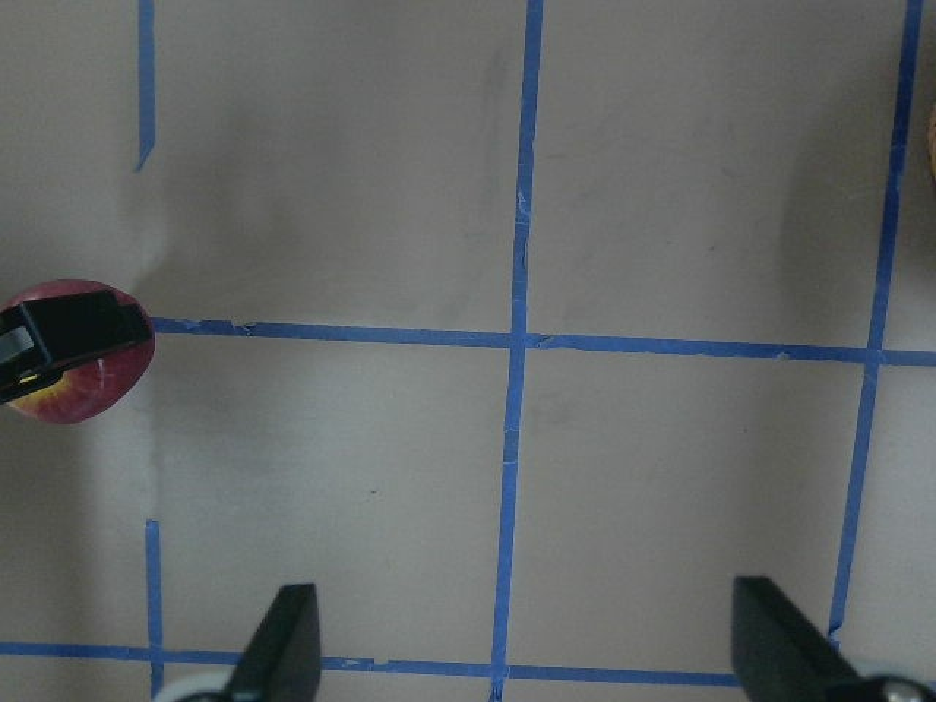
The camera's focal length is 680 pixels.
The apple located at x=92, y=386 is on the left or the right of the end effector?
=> left
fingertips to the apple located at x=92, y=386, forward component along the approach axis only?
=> 19.9 centimetres
